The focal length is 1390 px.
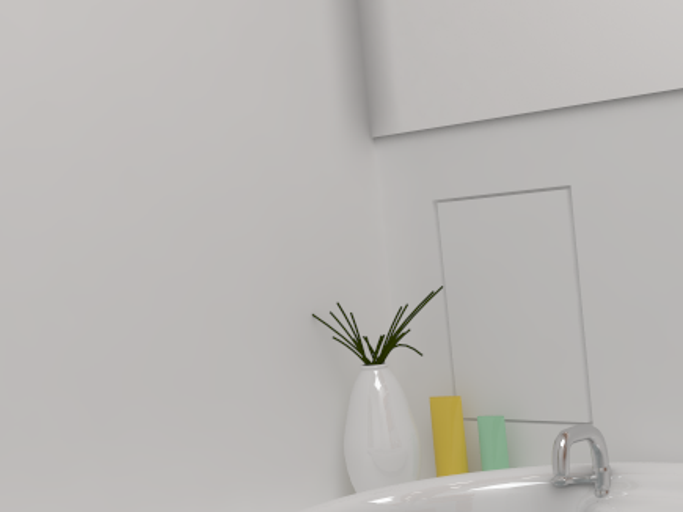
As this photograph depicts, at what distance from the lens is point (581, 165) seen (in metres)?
1.95

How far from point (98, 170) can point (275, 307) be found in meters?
0.36

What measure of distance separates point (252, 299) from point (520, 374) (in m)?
0.41

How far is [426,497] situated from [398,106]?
629 mm

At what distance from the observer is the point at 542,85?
197cm

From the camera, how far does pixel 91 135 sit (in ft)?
5.85

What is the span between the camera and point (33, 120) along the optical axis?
5.64 feet

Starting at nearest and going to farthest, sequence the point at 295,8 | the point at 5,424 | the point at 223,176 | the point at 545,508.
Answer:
1. the point at 5,424
2. the point at 545,508
3. the point at 223,176
4. the point at 295,8

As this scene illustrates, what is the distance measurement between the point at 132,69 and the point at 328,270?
45cm

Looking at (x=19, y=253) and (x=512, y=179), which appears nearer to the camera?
(x=19, y=253)

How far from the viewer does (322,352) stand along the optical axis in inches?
81.8

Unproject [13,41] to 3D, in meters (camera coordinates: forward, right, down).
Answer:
(1.70, -0.41, -0.27)

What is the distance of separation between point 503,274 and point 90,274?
62cm

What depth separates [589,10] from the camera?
1909mm

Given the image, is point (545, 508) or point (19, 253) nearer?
point (19, 253)

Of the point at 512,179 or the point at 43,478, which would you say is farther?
the point at 512,179

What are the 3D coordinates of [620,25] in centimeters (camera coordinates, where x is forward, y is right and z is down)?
(188, 36, -30)

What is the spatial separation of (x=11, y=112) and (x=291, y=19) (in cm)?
53

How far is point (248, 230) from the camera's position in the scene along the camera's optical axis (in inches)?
78.0

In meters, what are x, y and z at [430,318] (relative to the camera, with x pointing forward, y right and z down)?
(2.15, 0.14, 0.10)

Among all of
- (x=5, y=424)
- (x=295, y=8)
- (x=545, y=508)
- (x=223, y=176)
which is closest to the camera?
(x=5, y=424)

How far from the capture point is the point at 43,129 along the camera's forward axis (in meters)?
1.73

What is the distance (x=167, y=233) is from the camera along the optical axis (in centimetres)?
187
